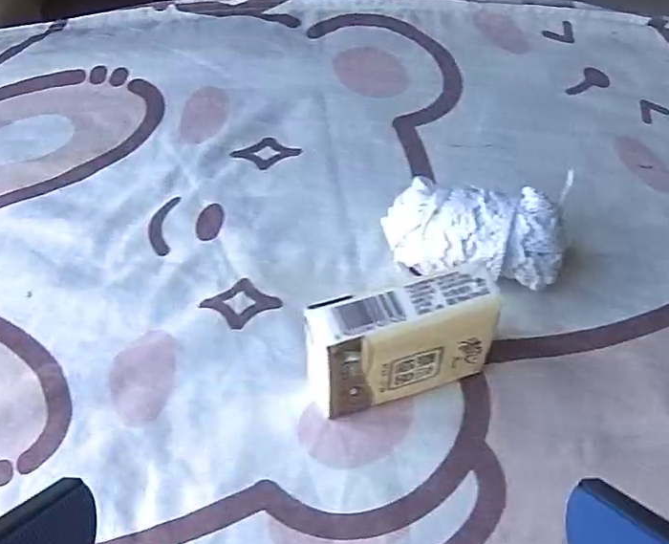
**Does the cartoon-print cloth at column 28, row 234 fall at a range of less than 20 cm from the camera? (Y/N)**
N.

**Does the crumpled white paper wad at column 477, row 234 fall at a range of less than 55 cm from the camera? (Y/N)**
Y.

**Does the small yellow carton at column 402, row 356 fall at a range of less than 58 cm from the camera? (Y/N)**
Y.

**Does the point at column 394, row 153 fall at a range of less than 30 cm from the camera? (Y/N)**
N.

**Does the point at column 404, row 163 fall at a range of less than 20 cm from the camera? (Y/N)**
N.

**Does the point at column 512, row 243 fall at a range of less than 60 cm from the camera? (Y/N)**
Y.

